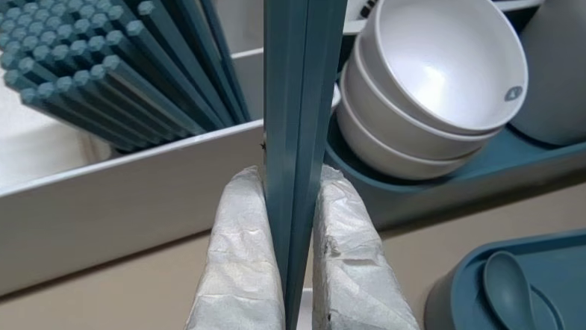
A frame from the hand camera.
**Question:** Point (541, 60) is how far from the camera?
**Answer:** around 15.7 in

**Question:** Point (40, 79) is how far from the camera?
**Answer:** around 7.6 in

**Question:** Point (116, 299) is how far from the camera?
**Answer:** around 15.4 in

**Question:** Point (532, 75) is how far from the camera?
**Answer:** around 16.1 in

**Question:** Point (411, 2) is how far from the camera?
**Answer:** around 13.4 in

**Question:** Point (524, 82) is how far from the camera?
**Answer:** around 13.0 in

